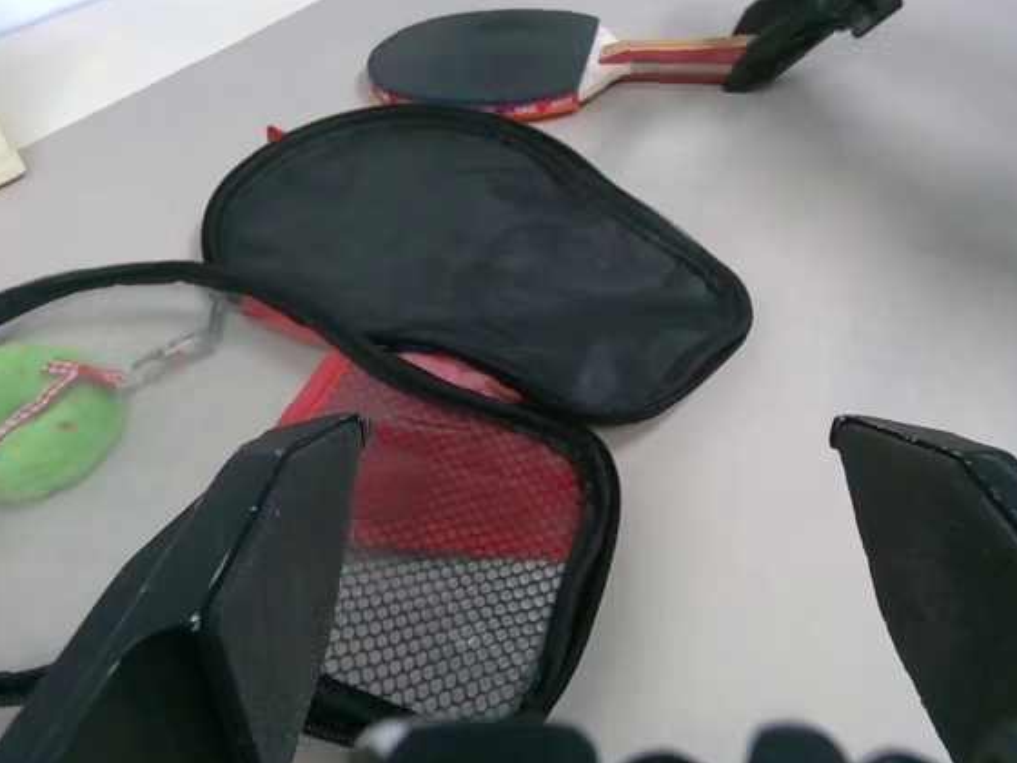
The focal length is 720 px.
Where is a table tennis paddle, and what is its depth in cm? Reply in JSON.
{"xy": [516, 64], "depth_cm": 42.8}
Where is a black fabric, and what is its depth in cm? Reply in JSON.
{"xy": [447, 229], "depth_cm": 30.7}
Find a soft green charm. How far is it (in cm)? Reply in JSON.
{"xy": [44, 415], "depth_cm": 23.8}
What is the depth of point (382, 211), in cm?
31.9
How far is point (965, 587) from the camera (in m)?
0.073
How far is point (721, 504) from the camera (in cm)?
21.7
